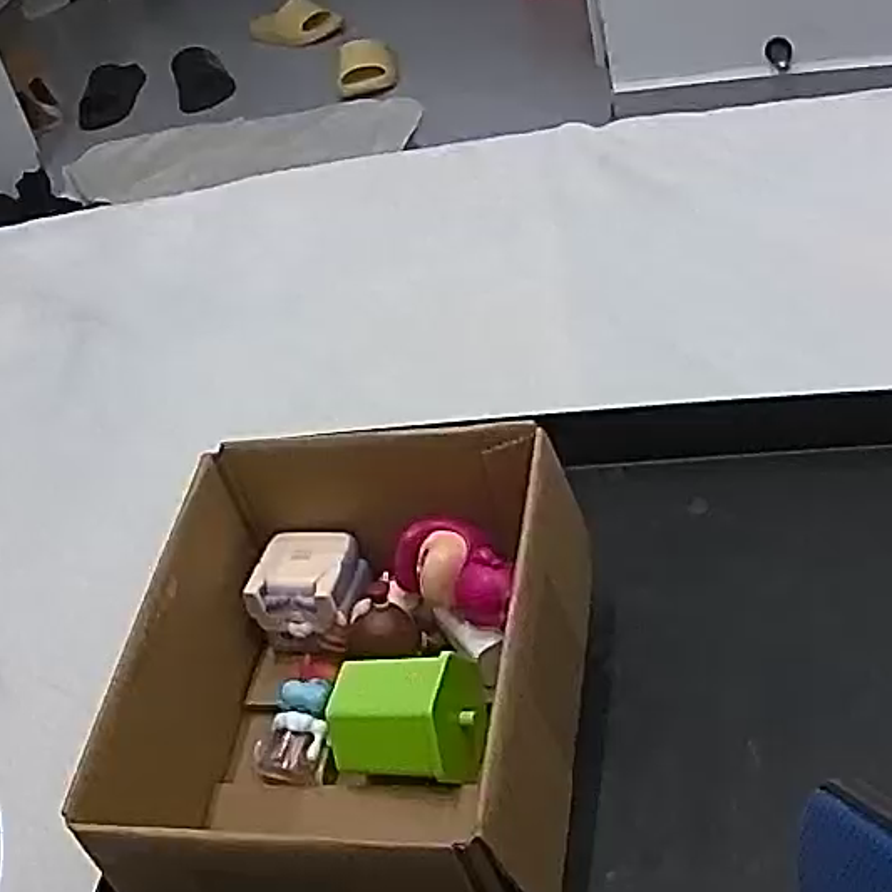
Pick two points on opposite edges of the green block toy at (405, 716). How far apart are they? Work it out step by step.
True size ≈ 5.2 cm
Endpoints: (405, 655), (405, 782)
Apparent size = 782 - 655 = 127 px
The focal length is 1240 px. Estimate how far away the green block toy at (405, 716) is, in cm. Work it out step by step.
Depth = focal length · true size / apparent size = 1240 · 5.2 / 127 = 50.8 cm
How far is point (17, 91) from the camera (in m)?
2.419
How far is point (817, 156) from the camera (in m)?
0.814
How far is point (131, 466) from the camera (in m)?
0.747
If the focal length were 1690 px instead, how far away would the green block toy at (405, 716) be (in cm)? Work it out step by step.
Depth = focal length · true size / apparent size = 1690 · 5.2 / 127 = 69.2 cm
